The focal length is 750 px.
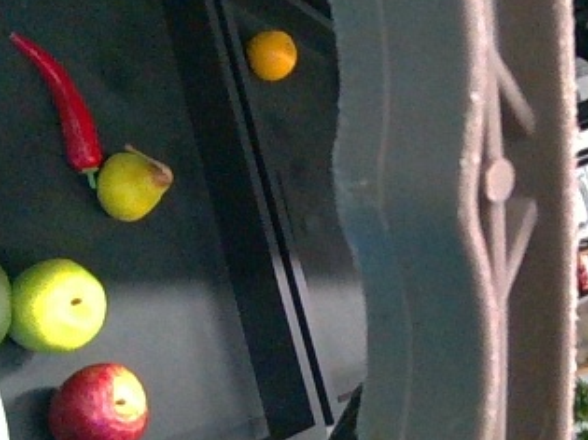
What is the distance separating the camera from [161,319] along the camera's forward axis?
32.46 inches

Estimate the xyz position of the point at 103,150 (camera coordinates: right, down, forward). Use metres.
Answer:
(-0.206, -0.076, 0.831)

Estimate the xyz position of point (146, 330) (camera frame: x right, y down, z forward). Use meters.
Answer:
(-0.155, 0.118, 0.796)

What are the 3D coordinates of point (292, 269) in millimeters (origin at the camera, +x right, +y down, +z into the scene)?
(-1, 67, 1004)

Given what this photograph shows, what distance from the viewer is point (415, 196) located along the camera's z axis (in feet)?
0.208

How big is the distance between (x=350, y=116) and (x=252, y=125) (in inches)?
38.26

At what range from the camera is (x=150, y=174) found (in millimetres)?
781

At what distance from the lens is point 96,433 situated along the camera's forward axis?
624 mm

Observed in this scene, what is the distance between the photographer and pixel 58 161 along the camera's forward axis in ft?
2.499

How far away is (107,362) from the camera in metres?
0.662

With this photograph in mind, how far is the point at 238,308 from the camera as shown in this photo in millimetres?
972

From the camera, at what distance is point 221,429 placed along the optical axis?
85.5 cm

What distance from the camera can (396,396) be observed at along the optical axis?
2.52 inches

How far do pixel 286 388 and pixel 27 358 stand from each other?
1.253 ft

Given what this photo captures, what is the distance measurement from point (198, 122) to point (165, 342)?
1.093 feet
